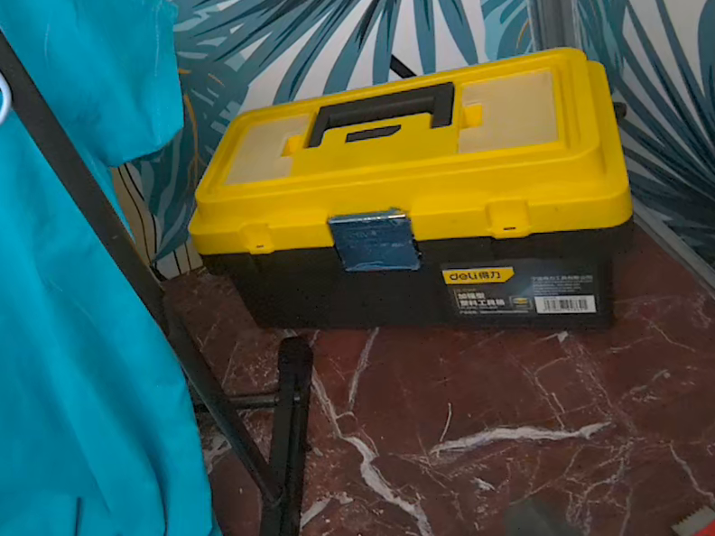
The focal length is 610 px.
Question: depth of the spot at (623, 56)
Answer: 0.643 m

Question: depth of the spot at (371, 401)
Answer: 0.591 m

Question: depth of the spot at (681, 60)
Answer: 0.561 m

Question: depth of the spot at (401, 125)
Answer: 0.548 m

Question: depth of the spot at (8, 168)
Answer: 0.341 m

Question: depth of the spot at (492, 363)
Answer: 0.591 m

